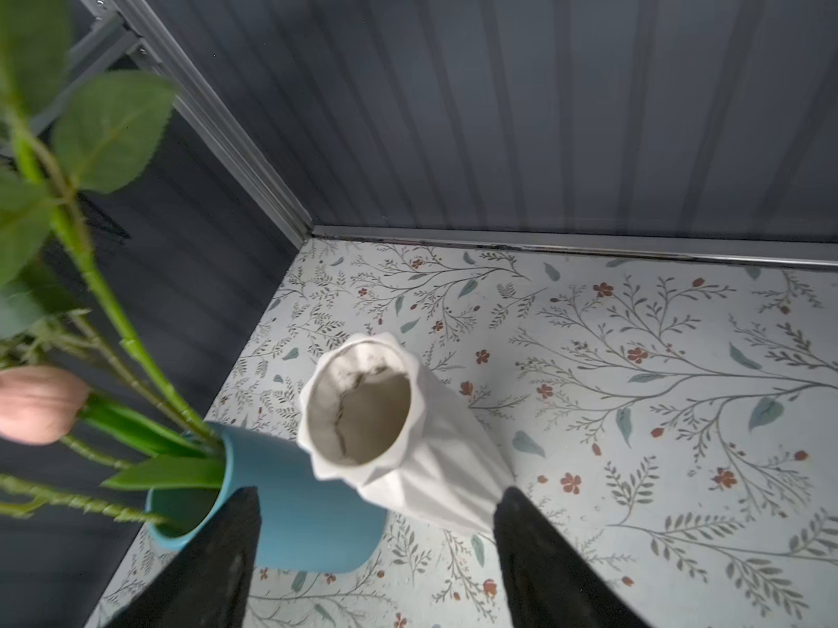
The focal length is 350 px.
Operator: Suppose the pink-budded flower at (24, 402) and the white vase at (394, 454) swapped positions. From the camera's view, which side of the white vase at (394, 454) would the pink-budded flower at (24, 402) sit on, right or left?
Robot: right
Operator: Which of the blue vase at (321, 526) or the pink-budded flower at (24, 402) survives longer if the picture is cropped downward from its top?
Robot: the blue vase
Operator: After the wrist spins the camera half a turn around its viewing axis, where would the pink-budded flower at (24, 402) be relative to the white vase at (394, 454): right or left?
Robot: right
